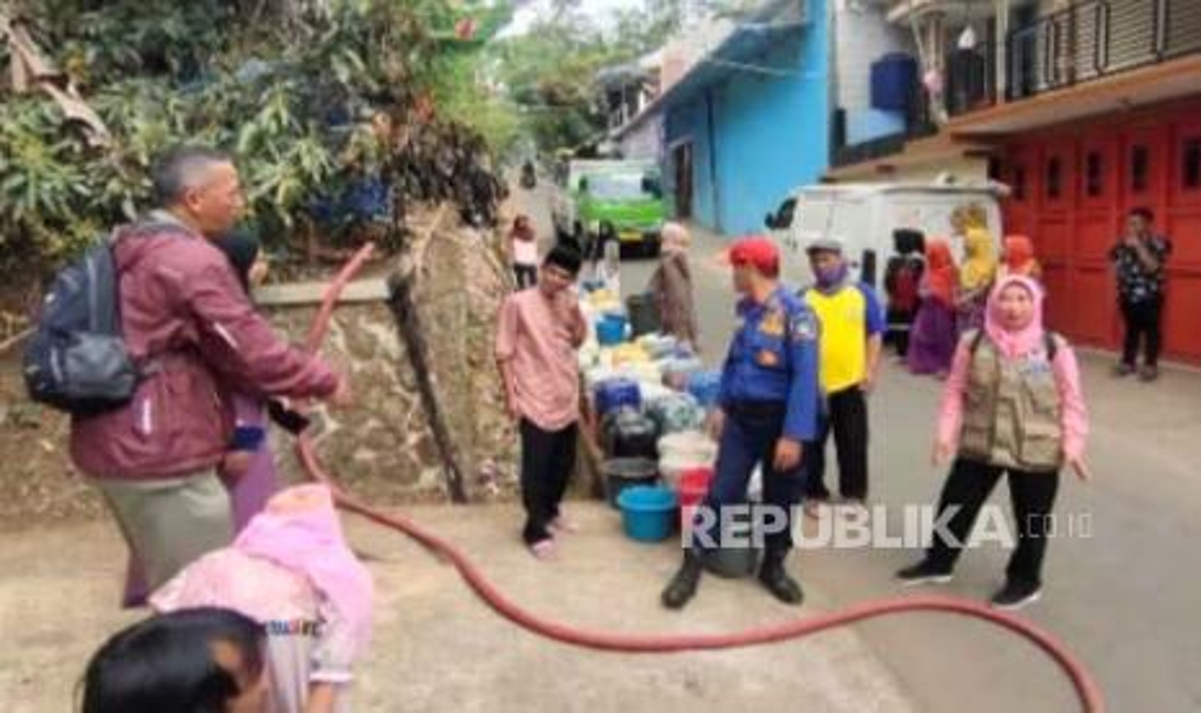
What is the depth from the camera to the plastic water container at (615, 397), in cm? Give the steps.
Edges: (594, 397), (642, 397)
Physical size across the line of sight ≈ 31.0 cm
Size in pixels = 642 - 594 = 48 px
Focal length ≈ 1250 px
Depth = focal length · physical size / size in pixels = 1250 · 31.0 / 48 = 807.3 cm
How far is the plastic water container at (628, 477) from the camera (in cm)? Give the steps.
Edges: (603, 477), (658, 477)
Physical size across the line of sight ≈ 31.4 cm
Size in pixels = 658 - 603 = 55 px
Depth = focal length · physical size / size in pixels = 1250 · 31.4 / 55 = 713.6 cm
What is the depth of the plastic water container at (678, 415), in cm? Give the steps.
Edges: (646, 411), (705, 411)
Physical size across the line of sight ≈ 35.6 cm
Size in pixels = 705 - 646 = 59 px
Depth = focal length · physical size / size in pixels = 1250 · 35.6 / 59 = 754.2 cm
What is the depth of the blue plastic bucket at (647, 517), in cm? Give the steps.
Edges: (616, 505), (677, 505)
Physical size across the line of sight ≈ 31.8 cm
Size in pixels = 677 - 616 = 61 px
Depth = focal length · physical size / size in pixels = 1250 · 31.8 / 61 = 651.6 cm
